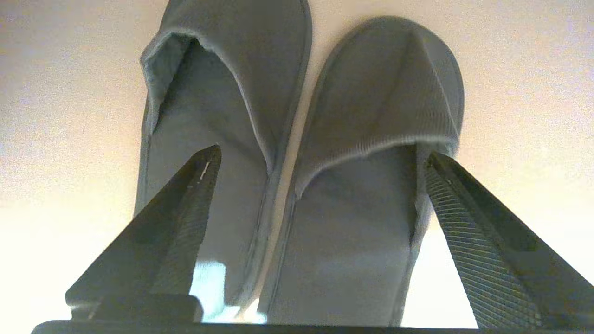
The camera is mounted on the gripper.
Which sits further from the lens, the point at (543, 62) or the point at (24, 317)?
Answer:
Farther: the point at (543, 62)
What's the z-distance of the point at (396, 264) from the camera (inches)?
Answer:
The point at (396, 264) sits about 7.9 in away.
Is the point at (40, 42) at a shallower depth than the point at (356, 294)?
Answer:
no
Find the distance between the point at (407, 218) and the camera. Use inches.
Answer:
The camera is 8.2 in from the point at (407, 218).
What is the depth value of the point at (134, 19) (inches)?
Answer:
Roughly 9.4 in.
